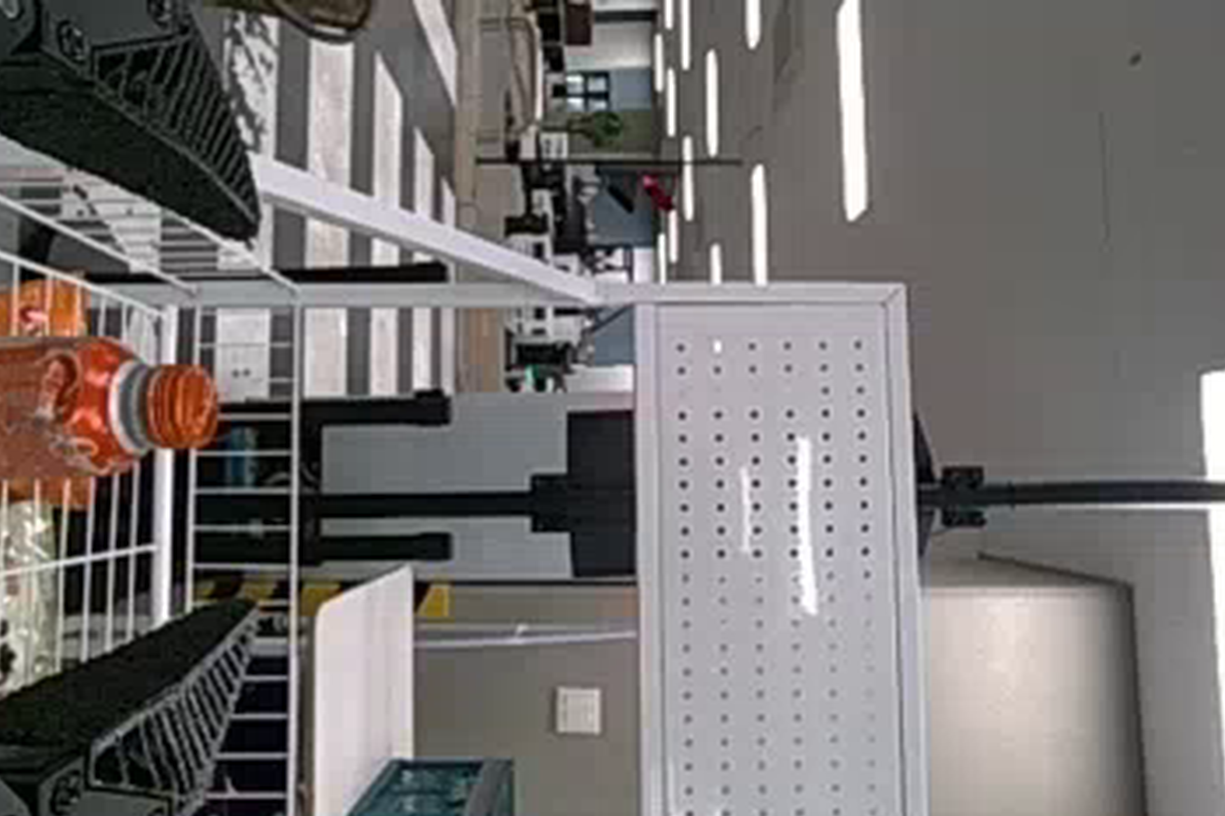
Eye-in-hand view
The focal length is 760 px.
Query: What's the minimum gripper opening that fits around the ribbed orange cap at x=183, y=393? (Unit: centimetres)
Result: 3.0cm
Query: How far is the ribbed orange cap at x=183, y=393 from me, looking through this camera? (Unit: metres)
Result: 0.334m
